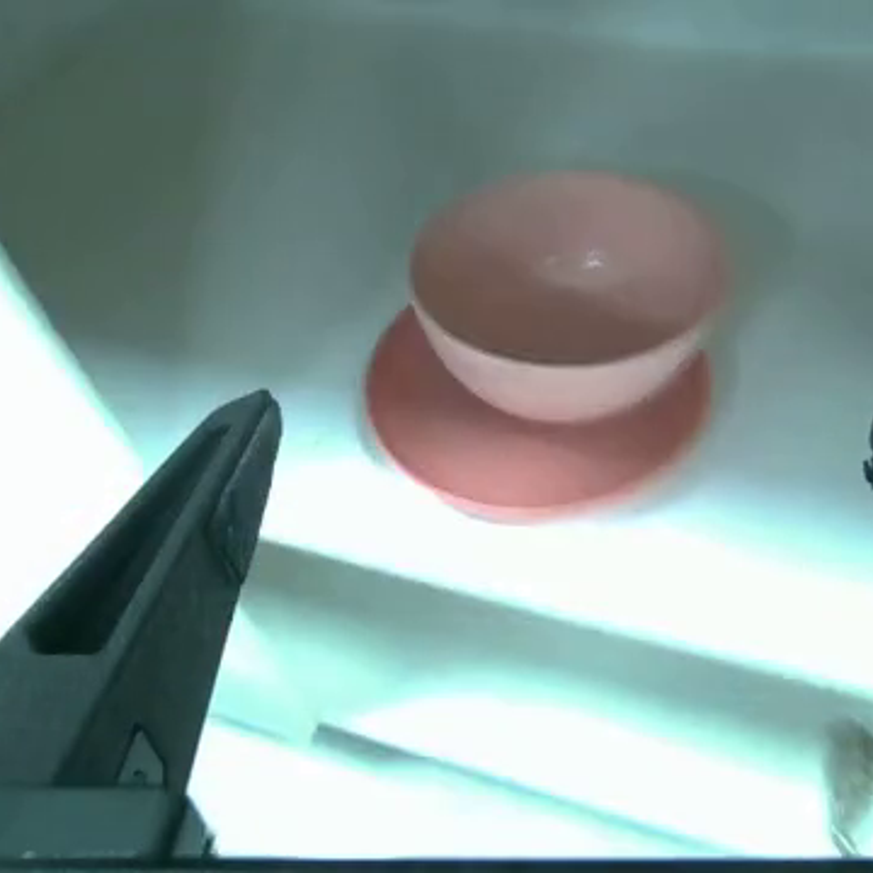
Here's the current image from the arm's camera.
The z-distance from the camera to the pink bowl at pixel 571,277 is 15.8 inches.
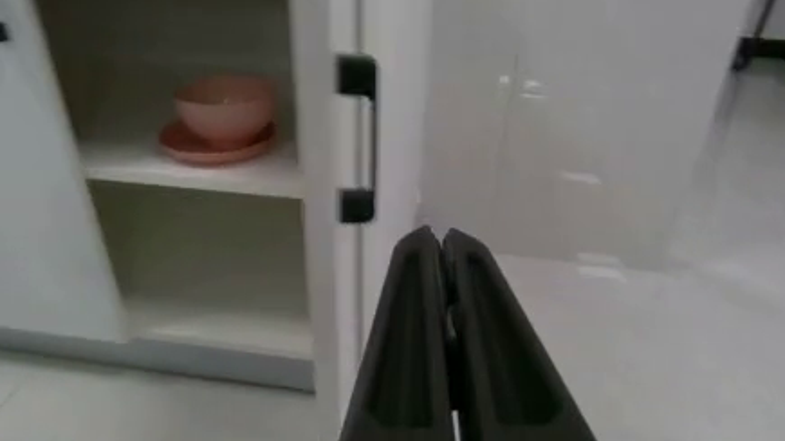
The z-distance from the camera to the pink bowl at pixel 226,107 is 30.8 inches.
